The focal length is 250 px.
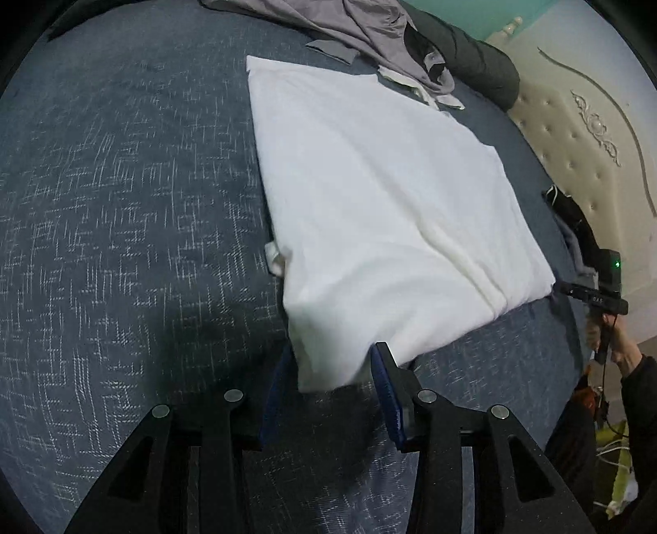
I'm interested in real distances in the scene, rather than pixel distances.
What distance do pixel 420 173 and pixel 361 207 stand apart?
0.348ft

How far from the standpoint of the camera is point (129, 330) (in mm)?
96

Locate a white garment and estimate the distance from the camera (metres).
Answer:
[381,214], 0.181 metres

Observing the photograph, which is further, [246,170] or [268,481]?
[246,170]

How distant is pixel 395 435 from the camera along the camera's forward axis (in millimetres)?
69

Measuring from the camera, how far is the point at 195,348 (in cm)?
11.1

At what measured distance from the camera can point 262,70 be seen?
0.612 ft

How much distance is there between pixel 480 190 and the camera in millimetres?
294

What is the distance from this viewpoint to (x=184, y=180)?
0.422 ft

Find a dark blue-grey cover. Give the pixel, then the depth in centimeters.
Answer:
(122, 197), 10.8 centimeters

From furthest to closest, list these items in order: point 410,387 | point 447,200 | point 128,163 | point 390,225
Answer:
point 447,200 > point 390,225 > point 128,163 > point 410,387

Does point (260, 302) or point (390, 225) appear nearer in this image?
point (260, 302)

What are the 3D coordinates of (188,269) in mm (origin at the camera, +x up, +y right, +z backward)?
(6, -74, -120)

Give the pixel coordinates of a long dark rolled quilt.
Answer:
(476, 66)

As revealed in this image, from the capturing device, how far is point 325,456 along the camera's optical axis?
0.386ft

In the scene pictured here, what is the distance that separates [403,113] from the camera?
0.268 m

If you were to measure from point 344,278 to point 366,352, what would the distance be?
4.4 cm

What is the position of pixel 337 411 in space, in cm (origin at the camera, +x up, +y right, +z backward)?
(-7.4, 0.5, -13.0)

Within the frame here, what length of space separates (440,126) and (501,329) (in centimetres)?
29.9

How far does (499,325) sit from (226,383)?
261 millimetres
